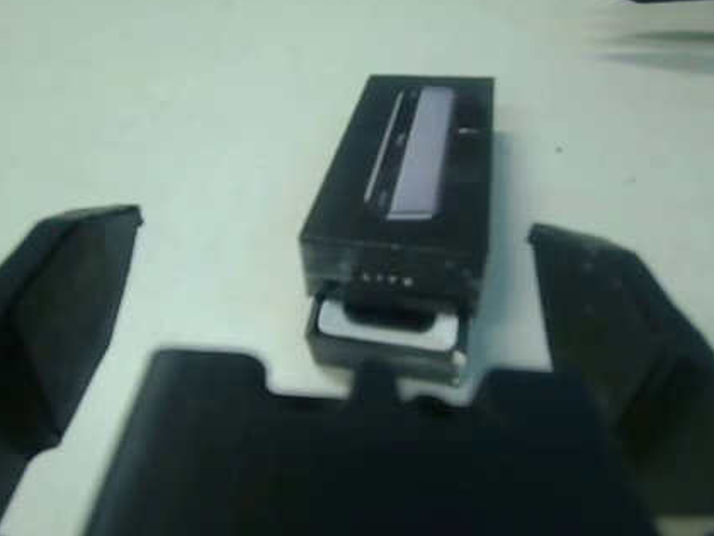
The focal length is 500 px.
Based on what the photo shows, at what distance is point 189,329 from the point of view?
0.601 feet

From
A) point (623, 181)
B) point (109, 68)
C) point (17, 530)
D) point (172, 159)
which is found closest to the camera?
point (17, 530)

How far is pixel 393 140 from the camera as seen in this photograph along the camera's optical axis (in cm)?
17.4

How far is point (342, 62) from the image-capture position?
27.4 centimetres

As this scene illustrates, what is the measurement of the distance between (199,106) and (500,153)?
0.156 m

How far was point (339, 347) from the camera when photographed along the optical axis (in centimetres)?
15.7

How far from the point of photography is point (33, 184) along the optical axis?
0.788 ft

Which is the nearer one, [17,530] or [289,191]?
[17,530]

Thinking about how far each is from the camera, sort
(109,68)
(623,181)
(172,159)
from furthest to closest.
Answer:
(109,68)
(172,159)
(623,181)

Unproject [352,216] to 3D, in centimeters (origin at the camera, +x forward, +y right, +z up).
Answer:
(14.9, -0.1, 1.5)

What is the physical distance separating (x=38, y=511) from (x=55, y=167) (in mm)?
168

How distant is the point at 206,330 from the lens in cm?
18.2

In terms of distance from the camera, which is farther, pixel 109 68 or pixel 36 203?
pixel 109 68

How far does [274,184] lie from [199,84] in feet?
0.320

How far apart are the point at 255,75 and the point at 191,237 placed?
11.5 centimetres

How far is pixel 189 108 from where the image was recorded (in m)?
0.263

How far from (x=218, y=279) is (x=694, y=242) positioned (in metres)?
0.176

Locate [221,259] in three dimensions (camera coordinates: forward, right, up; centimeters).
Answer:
(20.1, -5.5, 0.3)

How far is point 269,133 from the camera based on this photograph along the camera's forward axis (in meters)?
0.244

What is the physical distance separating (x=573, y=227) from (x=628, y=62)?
0.111 m

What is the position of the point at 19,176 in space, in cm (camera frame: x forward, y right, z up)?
(24.5, -17.0, 4.6)

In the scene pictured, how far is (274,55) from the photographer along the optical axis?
28.5cm

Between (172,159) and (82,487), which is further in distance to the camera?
(172,159)
